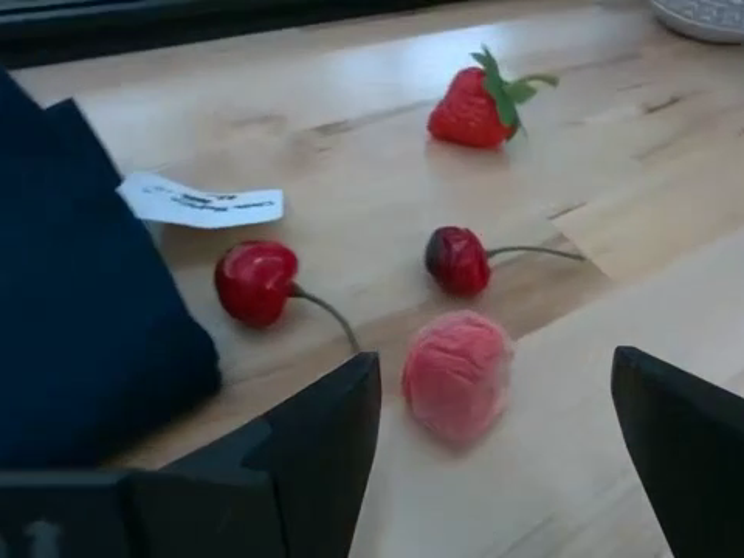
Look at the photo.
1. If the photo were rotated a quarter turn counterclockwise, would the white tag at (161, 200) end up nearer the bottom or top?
Bottom
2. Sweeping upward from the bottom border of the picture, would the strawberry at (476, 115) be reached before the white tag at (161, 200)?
No
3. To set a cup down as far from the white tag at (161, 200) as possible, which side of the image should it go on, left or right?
Right
